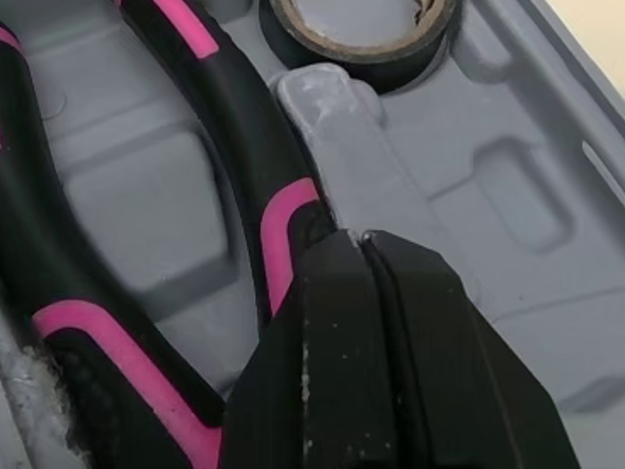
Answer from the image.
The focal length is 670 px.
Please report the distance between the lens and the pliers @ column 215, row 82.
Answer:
I'd estimate 4.6 in.
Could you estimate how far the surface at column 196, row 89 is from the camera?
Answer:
4.7 in.
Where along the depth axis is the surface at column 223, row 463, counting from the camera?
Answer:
Estimated at 2.4 in.
